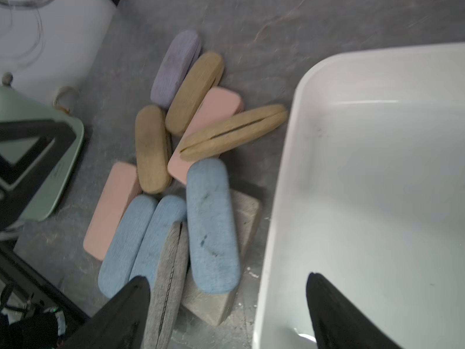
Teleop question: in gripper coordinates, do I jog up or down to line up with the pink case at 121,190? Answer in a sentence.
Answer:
Move down.
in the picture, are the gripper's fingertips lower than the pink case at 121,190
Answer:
Yes.
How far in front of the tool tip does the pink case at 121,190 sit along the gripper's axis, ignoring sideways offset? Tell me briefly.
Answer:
24.5 cm in the pointing direction.
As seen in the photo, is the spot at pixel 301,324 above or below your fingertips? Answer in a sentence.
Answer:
In the photo, the spot at pixel 301,324 is below the fingertips.
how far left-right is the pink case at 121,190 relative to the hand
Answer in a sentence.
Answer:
It comes to 19.9 cm to the left.
